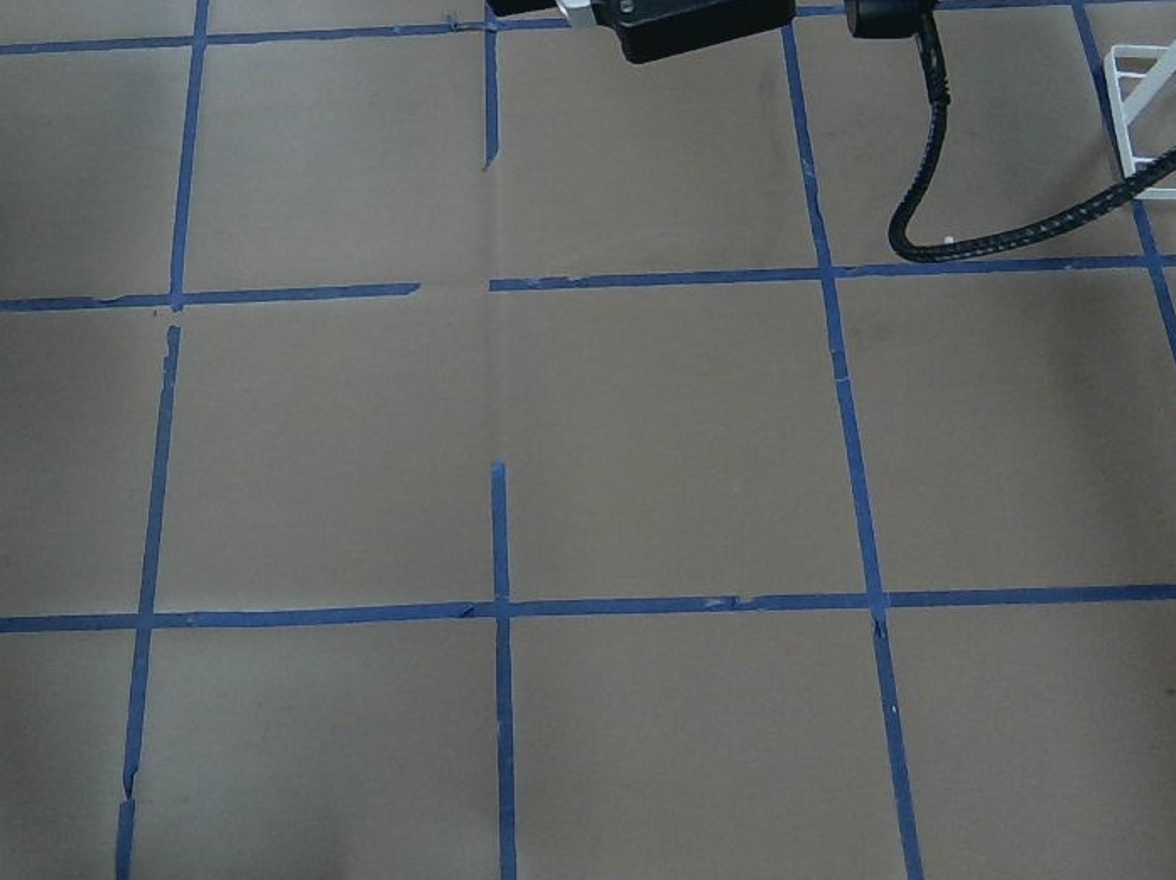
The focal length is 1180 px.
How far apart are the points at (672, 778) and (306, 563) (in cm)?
27.5
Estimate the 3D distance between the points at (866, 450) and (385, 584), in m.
0.344
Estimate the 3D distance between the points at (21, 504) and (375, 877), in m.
0.351
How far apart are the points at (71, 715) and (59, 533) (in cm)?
12.4
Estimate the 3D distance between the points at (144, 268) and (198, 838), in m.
0.407
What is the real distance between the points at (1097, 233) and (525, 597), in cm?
50.3
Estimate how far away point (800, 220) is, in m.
0.895
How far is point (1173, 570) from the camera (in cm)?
77.3
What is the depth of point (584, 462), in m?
0.828
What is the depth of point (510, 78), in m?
0.958
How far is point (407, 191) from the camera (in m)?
0.919
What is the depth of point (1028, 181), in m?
0.897
